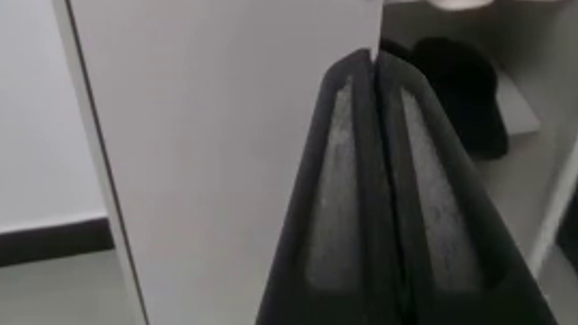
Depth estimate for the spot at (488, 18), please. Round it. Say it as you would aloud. Eighty-seven centimetres.
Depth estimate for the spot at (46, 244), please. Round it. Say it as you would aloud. One hundred three centimetres.
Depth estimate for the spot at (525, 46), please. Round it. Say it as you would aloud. Seventy-nine centimetres.
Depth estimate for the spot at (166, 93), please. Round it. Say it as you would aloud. Fifty-five centimetres.
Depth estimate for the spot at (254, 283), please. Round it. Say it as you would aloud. Seventy-six centimetres.
